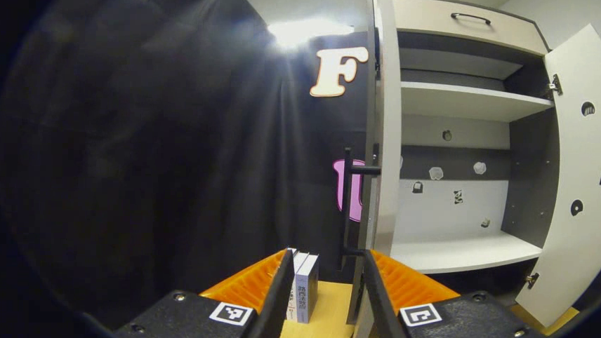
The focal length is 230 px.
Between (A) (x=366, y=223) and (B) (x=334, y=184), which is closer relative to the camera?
(A) (x=366, y=223)

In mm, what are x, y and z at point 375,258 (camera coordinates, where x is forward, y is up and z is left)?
(132, -68, -47)

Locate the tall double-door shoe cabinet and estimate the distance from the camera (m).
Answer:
(465, 22), 0.314 m

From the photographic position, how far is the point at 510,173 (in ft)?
1.670

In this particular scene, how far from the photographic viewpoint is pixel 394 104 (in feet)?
0.546

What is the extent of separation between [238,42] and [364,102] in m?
0.590

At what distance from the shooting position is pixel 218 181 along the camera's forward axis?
0.713 m

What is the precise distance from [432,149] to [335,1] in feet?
3.185

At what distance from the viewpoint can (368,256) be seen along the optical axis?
13.8cm

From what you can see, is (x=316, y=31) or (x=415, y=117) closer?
(x=415, y=117)

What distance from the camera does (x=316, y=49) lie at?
967 mm

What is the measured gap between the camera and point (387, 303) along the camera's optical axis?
0.079 m

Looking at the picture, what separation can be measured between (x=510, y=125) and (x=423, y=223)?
1.633 ft

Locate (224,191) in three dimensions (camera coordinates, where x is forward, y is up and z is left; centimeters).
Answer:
(74.2, -9.2, 26.4)

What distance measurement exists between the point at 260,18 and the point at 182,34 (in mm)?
470

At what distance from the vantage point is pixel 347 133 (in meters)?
0.914

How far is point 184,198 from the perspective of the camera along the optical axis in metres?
0.588
